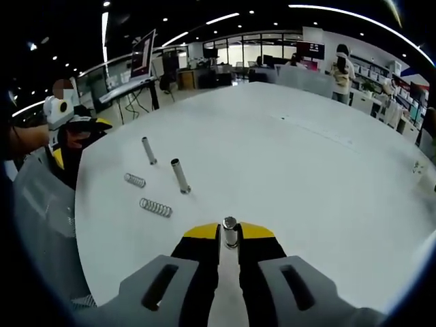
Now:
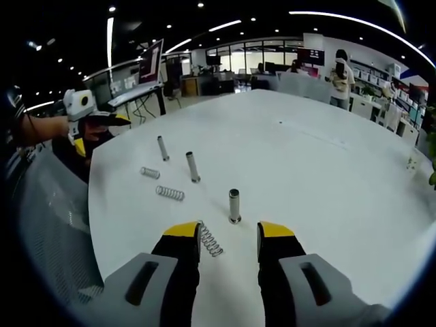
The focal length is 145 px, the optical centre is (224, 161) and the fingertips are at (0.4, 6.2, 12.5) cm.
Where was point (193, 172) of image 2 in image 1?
[181, 182]
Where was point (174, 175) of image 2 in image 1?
[162, 181]
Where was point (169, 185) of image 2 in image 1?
[156, 197]
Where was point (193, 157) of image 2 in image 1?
[179, 166]
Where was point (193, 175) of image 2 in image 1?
[181, 185]
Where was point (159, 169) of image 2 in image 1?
[144, 177]
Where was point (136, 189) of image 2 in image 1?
[120, 199]
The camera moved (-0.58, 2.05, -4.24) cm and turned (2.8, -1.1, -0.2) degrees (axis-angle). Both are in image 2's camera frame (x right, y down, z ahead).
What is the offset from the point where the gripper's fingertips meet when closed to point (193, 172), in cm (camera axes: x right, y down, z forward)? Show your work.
In image 1: (181, 182)
Lens distortion: small
Without the rotation = (181, 182) rotated by (-2.8, 1.1, 0.2) degrees = (184, 189)
Disparity in y = 189 - 172 = 17 px
Pixels from centre = 189 - 161 = 28 px
Depth = (focal length * move down - pixels from centre * move ahead) / disparity = (145 * 2.05 - 28 * (-4.24)) / 17 = (297.25 - (-118.72)) / 17 = 415.97 / 17 = 24.5 cm
Right of the camera = (x - centre x) * depth / focal length = (193 - 224) * 24.5 / 145 = -5.2 cm
Down from the camera = (y - centre y) * depth / focal length = (172 - 161) * 24.5 / 145 = 1.9 cm
From the fingertips = (right, down, depth) - fingertips = (-5.2, 1.9, 24.5) - (0.4, 6.2, 12.5) = (-5.6, -4.3, 12.0) cm
Between the fingers? no
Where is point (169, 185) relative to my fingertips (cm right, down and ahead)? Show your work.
In image 1: (156, 197)
Lens distortion: small
Without the rotation = (156, 197) rotated by (-2.8, 1.1, 0.2) degrees = (158, 204)
Disparity in y = 204 - 185 = 19 px
Pixels from centre = 204 - 161 = 43 px
Depth = (focal length * move down - pixels from centre * move ahead) / disparity = (145 * 2.05 - 43 * (-4.24)) / 19 = (297.25 - (-182.32)) / 19 = 479.57 / 19 = 25.2 cm
Right of the camera ~ -10.0 cm
Down from the camera ~ 4.4 cm
From the fingertips = (right, down, depth) - fingertips = (-10.0, 4.4, 25.2) - (0.4, 6.2, 12.5) = (-10.4, -1.8, 12.7) cm
Between the fingers? no
